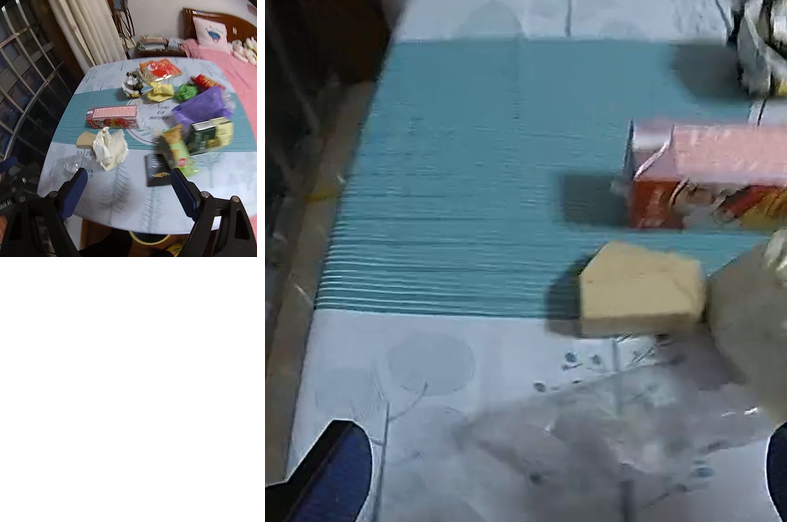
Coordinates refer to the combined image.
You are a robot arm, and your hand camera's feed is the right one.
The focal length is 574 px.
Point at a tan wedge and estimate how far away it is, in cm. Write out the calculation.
Location: (640, 289)
Opposite edges: (578, 290), (706, 286)
Size in the image = sqrt((706 - 578)^2 + (290 - 286)^2) = 128 px
Actual size: about 6.1 cm
Distance = focal length * actual size / size in the image = 574 * 6.1 / 128 = 27.4 cm
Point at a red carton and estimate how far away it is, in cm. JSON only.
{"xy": [751, 175], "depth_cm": 26.8}
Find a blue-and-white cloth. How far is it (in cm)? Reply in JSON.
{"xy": [471, 133], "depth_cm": 35.1}
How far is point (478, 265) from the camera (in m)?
0.304
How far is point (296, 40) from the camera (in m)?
0.695
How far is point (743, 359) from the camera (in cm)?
24.9
